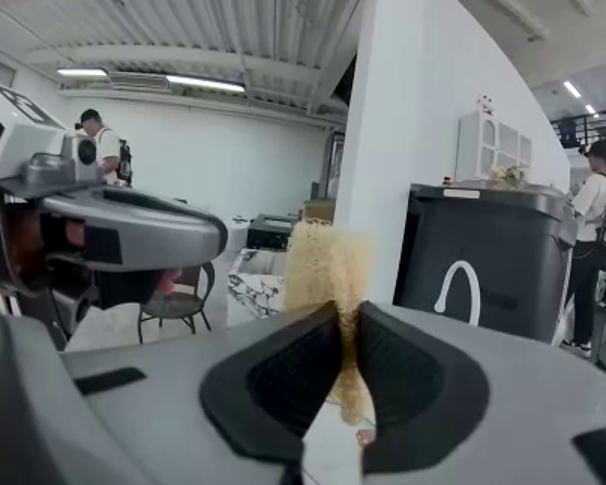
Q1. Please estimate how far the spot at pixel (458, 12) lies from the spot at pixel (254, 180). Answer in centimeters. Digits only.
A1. 429

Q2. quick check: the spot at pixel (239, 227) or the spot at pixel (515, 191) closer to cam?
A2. spot at pixel (515, 191)

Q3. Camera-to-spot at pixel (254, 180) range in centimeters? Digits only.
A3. 437

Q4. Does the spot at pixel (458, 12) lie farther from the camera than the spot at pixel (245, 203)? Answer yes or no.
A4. No.

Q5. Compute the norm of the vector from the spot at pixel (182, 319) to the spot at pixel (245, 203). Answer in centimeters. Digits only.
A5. 325

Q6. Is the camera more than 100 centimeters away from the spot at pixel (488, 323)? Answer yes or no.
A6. No.

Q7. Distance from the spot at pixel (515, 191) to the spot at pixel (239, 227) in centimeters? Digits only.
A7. 401

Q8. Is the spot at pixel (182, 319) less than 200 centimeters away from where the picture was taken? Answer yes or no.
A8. Yes.

